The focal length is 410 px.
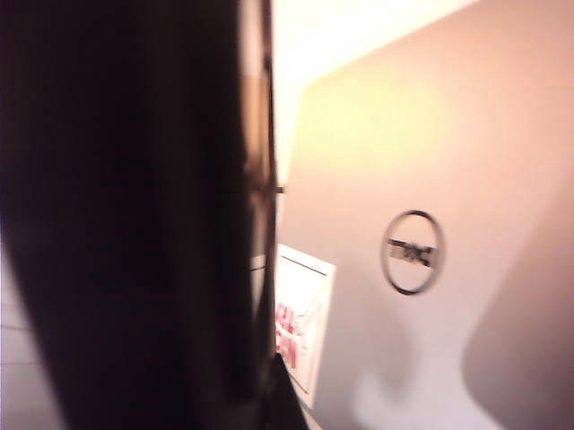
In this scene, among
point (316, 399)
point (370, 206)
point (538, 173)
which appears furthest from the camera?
point (316, 399)

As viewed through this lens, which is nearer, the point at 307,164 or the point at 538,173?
the point at 538,173

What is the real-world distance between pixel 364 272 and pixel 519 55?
4.92 inches

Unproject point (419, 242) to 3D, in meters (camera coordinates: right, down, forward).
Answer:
(0.059, 0.013, 0.189)

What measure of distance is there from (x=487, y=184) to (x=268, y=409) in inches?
4.90

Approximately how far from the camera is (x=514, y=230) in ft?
0.48

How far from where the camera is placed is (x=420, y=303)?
184mm

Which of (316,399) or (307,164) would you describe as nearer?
(316,399)

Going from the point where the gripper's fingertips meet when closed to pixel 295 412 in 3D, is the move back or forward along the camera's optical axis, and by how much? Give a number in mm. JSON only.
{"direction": "back", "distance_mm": 18}

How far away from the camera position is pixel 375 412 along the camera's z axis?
0.664 feet

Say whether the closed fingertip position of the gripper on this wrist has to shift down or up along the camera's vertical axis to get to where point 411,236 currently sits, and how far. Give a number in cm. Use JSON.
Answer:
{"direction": "up", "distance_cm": 2.6}

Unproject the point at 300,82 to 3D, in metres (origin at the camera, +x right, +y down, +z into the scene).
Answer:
(0.007, -0.124, 0.385)

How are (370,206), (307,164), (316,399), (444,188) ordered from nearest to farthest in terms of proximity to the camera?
(444,188), (370,206), (316,399), (307,164)

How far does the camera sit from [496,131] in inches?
6.27

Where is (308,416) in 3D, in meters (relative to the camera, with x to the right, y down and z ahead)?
(0.011, 0.128, 0.259)

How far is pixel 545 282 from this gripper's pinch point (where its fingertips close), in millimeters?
101

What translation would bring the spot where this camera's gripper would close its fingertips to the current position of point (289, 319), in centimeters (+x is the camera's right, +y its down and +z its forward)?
(0.7, 4.1, 20.5)

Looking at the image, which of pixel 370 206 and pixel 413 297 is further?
pixel 370 206

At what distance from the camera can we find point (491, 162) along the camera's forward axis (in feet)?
0.52

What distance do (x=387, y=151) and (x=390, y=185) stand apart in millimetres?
20

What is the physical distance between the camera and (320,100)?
0.991 feet

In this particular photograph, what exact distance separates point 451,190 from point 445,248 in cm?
2.5

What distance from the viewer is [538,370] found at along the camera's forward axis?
0.13m

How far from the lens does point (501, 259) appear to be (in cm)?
15.0

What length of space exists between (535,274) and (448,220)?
0.144ft

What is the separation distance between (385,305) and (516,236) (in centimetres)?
7.8

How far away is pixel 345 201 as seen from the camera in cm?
25.2
